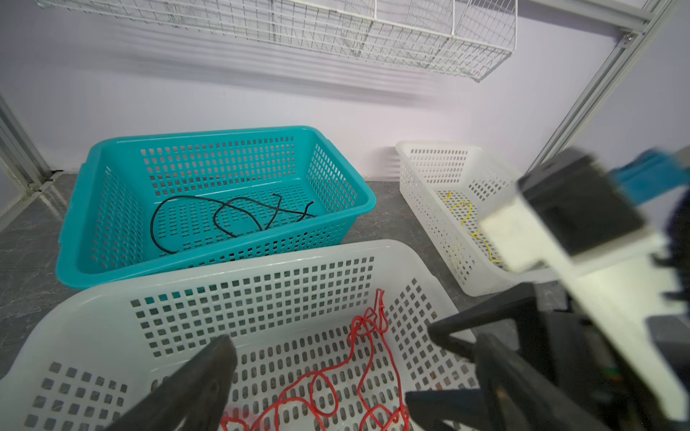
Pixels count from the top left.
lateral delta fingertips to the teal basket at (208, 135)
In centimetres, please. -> Roughly 23.7 cm to the left.
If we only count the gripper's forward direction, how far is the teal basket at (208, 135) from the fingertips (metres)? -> Approximately 0.371 m.
